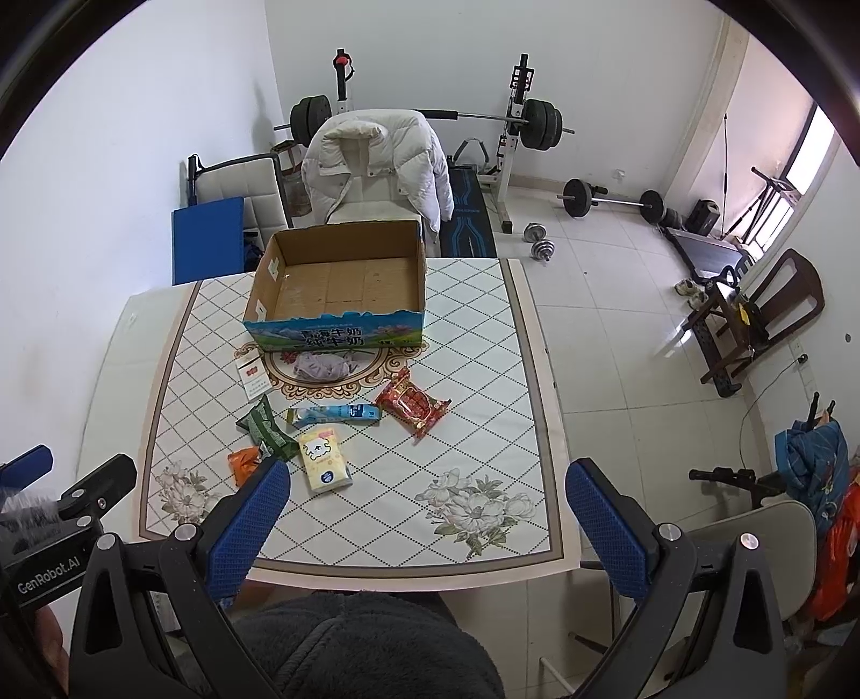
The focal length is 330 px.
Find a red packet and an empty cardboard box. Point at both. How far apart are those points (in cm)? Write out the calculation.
Red packet: pixel (413, 404), depth: about 56.2 cm
Empty cardboard box: pixel (344, 280), depth: about 71.3 cm
Difference in the image plane: about 30.2 cm
Depth difference = 71.3 - 56.2 = 15.1 cm
Distance = sqrt(difference in the image plane^2 + depth difference^2) = sqrt(30.2^2 + 15.1^2) = 33.8 cm
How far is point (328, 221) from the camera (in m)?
1.287
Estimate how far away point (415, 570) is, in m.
0.454
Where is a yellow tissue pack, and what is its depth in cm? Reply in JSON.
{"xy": [324, 458], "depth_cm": 49.2}
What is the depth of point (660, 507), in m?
1.124
